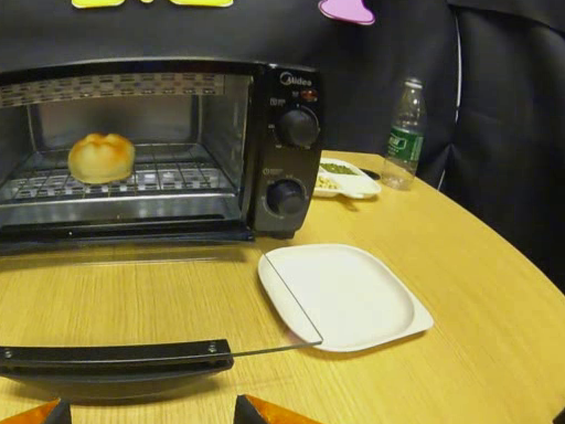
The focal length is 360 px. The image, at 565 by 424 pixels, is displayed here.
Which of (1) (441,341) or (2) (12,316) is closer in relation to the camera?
(2) (12,316)

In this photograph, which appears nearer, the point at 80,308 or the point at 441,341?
the point at 80,308

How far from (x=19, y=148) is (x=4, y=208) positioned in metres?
0.128

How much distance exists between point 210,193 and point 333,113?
1.944 ft

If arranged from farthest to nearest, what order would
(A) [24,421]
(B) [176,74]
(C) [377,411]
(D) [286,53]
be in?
(D) [286,53] > (B) [176,74] > (C) [377,411] > (A) [24,421]

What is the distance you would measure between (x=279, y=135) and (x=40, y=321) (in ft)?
0.822

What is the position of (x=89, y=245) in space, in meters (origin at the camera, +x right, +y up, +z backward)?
(-0.176, -0.033, -0.289)

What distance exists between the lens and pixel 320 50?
2.419 feet

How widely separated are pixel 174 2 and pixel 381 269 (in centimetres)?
64.8

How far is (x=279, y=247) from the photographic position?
13.87 inches

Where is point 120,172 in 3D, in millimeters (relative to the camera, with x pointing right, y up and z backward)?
(-153, 46, -314)

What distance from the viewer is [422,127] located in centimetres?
53.3

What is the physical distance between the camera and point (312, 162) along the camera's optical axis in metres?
0.312

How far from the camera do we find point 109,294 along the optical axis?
0.245 meters

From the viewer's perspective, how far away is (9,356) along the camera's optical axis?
0.125 meters

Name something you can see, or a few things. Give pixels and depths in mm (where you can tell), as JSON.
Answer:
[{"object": "glass door", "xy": [106, 309]}, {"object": "electric oven", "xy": [262, 154], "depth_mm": 293}]

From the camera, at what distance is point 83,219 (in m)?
0.278

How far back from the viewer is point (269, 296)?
273mm
